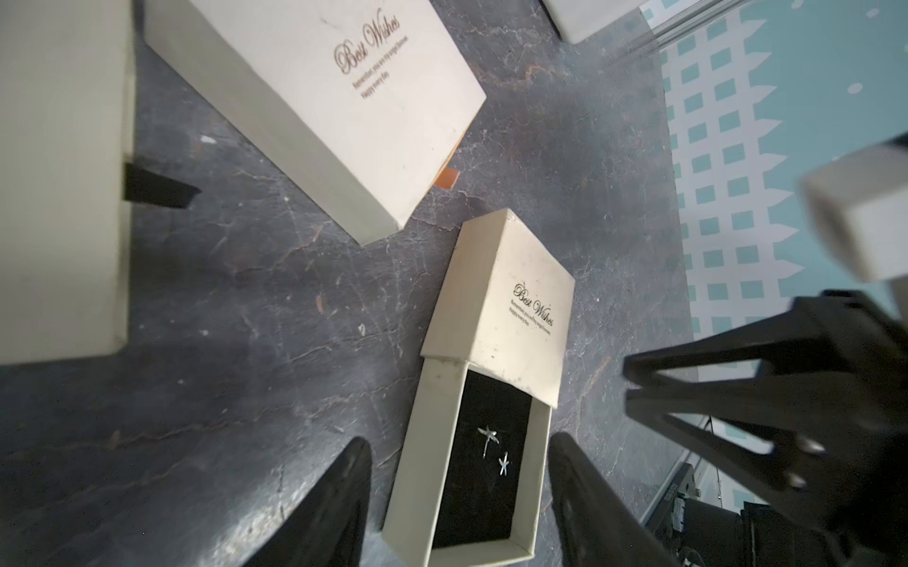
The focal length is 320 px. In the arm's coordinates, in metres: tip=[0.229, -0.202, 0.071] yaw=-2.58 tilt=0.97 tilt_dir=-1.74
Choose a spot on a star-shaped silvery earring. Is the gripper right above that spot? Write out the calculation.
Star-shaped silvery earring: at (487, 432)
Going straight down, the gripper lands at: (361, 420)
Offset right in the image ~ 0.070 m
Offset up in the image ~ -0.015 m
Image right, in the arm's axes = (cos(yaw), sin(yaw)) = (cos(-2.58), sin(-2.58)) = (-0.846, -0.533)
Image up, in the arm's axes = (-sin(yaw), cos(yaw)) = (0.533, -0.846)
Move = offset right * image right + offset up * image up = 0.070 * (-0.846, -0.533) + (-0.015) * (0.533, -0.846) = (-0.067, -0.025) m
Goal = tip + move = (0.229, -0.202) + (-0.067, -0.025) = (0.162, -0.227) m
Length of the move = sqrt((-0.067)**2 + (-0.025)**2) = 0.072 m
Lined up (within 0.02 m)? 0.072 >= 0.02, so no
